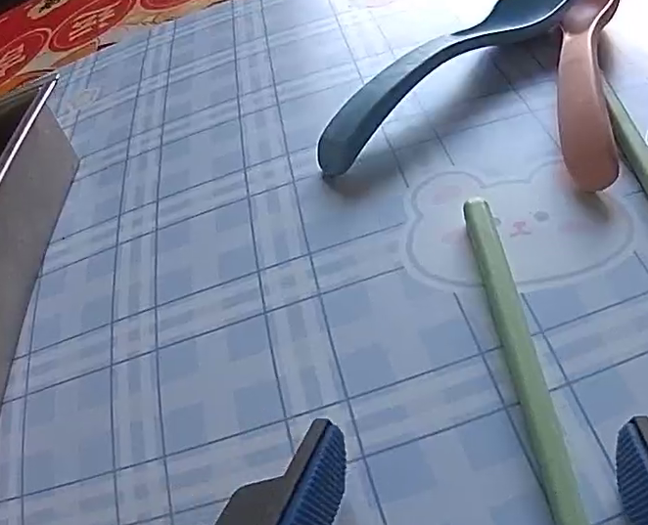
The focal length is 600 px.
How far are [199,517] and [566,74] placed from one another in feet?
0.562

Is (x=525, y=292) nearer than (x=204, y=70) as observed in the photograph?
Yes

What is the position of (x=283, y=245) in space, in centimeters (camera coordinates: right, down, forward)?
(-1.3, -0.5, 18.4)

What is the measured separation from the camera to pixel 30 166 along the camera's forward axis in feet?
0.679

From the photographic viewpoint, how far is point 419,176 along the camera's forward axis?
18.9 centimetres

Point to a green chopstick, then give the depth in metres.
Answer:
[551,446], 0.118 metres

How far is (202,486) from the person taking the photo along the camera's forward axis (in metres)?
0.140

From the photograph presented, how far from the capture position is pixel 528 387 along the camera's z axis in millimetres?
128

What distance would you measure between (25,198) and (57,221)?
0.082ft

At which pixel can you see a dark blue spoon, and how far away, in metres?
[410,70], 0.194 metres

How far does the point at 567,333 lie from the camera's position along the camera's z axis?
13.9 centimetres

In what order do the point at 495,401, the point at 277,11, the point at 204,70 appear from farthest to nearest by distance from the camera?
the point at 277,11
the point at 204,70
the point at 495,401

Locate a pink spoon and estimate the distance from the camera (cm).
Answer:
[585,84], 17.2 cm

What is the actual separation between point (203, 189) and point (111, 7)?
253 millimetres

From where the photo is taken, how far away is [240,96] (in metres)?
0.248

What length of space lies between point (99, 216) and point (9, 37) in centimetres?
31.2

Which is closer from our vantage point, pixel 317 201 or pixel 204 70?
pixel 317 201

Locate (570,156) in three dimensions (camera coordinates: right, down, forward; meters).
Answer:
(0.072, -0.032, 0.167)

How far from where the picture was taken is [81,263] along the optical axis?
20.6cm

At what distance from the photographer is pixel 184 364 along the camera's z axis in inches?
6.51
